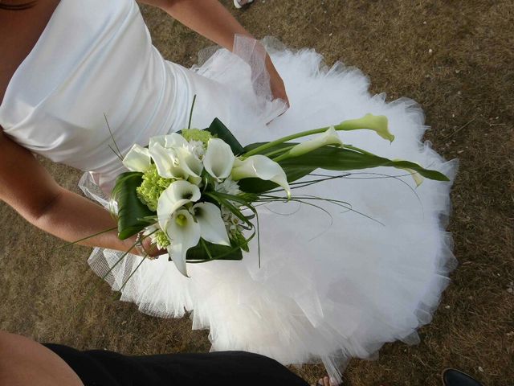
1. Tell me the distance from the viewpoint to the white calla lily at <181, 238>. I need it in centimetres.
95 centimetres.
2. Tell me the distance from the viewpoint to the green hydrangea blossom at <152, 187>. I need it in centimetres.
99 centimetres.
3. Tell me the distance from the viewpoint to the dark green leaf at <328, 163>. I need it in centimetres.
106 centimetres.
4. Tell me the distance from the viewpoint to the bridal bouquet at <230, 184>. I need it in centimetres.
101 centimetres.
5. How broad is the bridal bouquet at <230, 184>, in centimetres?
It measures about 24 centimetres.
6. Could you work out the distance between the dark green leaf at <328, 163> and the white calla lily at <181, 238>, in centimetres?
About 30 centimetres apart.
